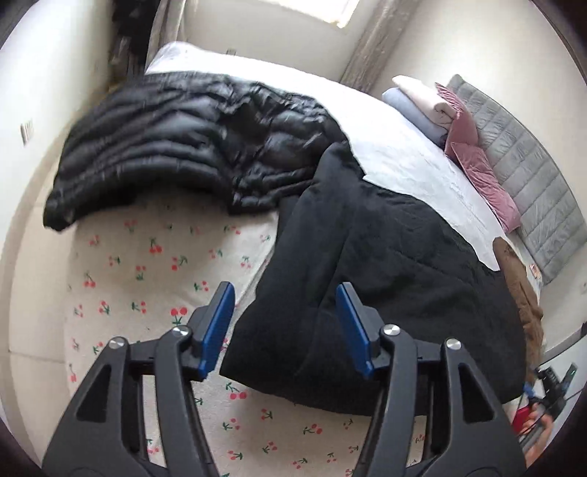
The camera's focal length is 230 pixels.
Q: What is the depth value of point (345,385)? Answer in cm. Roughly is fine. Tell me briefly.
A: 12 cm from the camera.
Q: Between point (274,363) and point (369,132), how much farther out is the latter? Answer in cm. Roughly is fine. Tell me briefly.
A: Estimated 50 cm.
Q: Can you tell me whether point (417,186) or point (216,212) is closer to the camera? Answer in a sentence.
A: Point (216,212) is closer.
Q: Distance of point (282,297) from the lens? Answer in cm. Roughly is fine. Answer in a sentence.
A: I'd estimate 15 cm.
